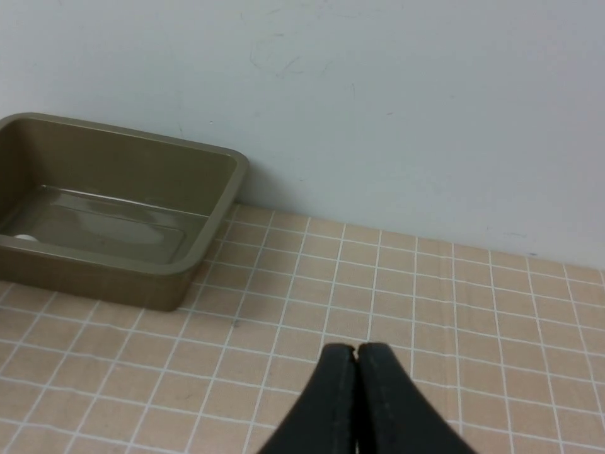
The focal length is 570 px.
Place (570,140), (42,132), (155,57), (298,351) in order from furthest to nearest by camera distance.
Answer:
(42,132), (155,57), (570,140), (298,351)

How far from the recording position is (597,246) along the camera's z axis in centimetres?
70.8

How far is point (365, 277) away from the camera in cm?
68.2

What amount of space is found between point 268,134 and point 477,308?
0.326m

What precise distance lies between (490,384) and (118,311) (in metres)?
0.394

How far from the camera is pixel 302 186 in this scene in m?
0.745

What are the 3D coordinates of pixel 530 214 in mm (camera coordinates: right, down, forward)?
(285, -15, 699)

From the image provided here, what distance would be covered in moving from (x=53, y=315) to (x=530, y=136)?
1.800 ft

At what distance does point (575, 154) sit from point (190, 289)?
0.462m

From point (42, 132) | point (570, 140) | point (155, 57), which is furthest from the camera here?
point (42, 132)

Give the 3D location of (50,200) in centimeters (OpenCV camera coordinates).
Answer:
(-31.6, -3.3, 74.4)

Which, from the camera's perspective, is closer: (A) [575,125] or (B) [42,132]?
(A) [575,125]

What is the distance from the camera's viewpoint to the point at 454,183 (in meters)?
0.694

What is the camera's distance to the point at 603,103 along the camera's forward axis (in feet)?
1.953

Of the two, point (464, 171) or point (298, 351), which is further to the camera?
point (464, 171)

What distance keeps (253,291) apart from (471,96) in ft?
1.065

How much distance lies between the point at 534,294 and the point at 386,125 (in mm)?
273

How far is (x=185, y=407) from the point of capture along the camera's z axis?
531mm

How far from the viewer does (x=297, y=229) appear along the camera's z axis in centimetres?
74.3

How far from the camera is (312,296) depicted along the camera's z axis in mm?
651

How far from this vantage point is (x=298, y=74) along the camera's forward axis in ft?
2.131

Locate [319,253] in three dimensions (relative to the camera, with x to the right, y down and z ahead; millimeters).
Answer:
(22, 33, 711)
